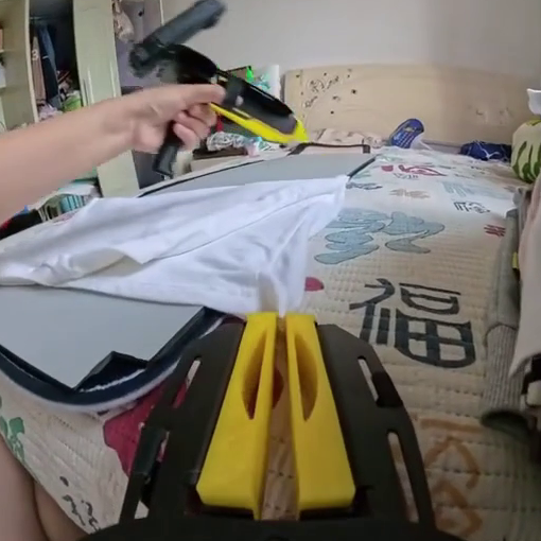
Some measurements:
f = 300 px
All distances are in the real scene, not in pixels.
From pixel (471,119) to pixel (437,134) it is 0.34 meters.
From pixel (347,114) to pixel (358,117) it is 0.09 meters.
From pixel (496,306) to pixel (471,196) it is 0.46 meters.
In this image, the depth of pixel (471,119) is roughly 2.00 meters.
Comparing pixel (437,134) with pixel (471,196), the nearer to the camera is pixel (471,196).
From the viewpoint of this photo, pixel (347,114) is 2.35 meters away.
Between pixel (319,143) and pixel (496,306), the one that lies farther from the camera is pixel (319,143).
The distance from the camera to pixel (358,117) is 2.33 meters.
